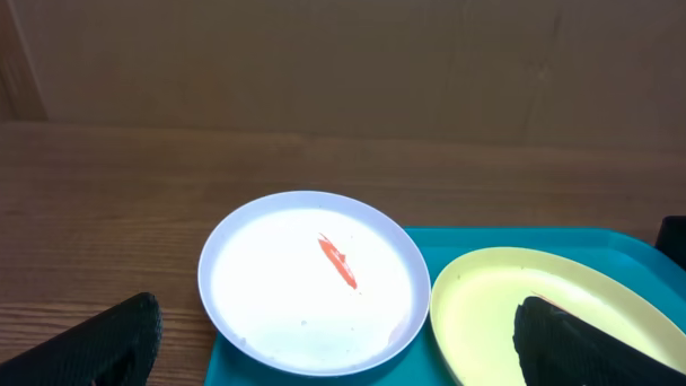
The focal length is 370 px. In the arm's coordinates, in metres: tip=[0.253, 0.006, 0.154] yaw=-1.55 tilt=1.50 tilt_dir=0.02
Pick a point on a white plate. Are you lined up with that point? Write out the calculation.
White plate: at (313, 278)
Spot straight below the gripper: below the image
Gap right in the image ≈ -0.013 m
Gap up in the image ≈ 0.162 m
Image right, in the arm's axes = (cos(yaw), sin(yaw)) = (cos(-1.55), sin(-1.55)) = (0.021, -1.000)
Image up, in the arm's axes = (-sin(yaw), cos(yaw)) = (1.000, 0.021)
Move = gap right × image right + gap up × image up = -0.013 × (0.021, -1.000) + 0.162 × (1.000, 0.021) = (0.162, 0.016) m
New position = tip + move = (0.253, 0.006) + (0.162, 0.016) = (0.415, 0.022) m
Distance to move = √(0.162² + 0.016²) = 0.163 m
Lined up (within 0.02 m)? 0.163 ≥ 0.02, so no
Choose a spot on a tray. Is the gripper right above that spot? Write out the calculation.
Tray: at (622, 256)
Spot straight below the gripper: below the image
Gap right in the image ≈ 0.296 m
Gap up in the image ≈ 0.216 m
Image right, in the arm's axes = (cos(yaw), sin(yaw)) = (cos(-1.55), sin(-1.55)) = (0.021, -1.000)
Image up, in the arm's axes = (-sin(yaw), cos(yaw)) = (1.000, 0.021)
Move = gap right × image right + gap up × image up = 0.296 × (0.021, -1.000) + 0.216 × (1.000, 0.021) = (0.222, -0.291) m
New position = tip + move = (0.253, 0.006) + (0.222, -0.291) = (0.475, -0.285) m
Distance to move = √(0.222² + (-0.291)²) = 0.366 m
Lined up (within 0.02 m)? 0.366 ≥ 0.02, so no
